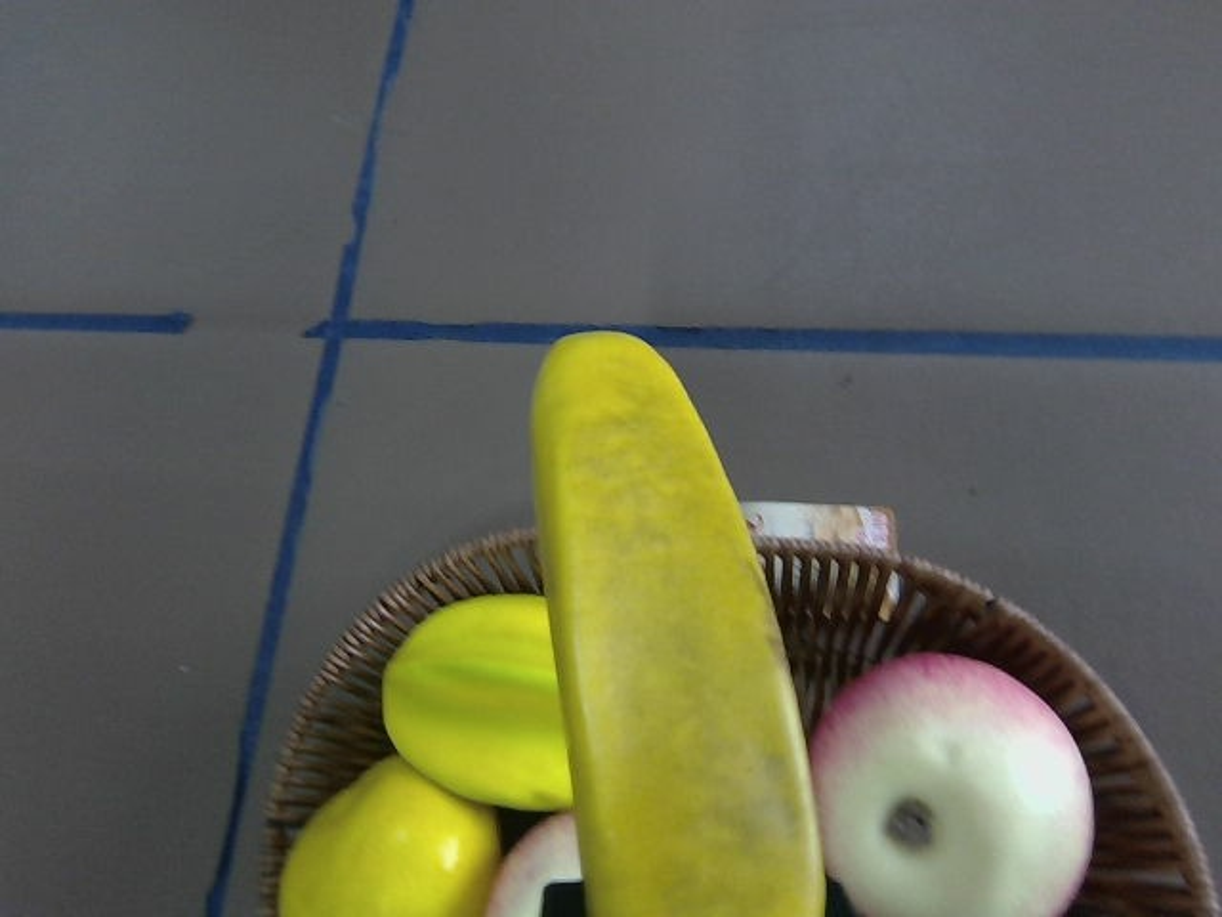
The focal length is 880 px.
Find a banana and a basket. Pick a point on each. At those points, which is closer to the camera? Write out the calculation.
Banana: at (694, 807), depth ~ 11.8 cm
Basket: at (854, 606), depth ~ 31.2 cm
Comparison: 11.8 < 31.2
Answer: banana
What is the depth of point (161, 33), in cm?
52.0
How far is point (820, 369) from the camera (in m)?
0.37
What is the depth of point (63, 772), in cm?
41.1
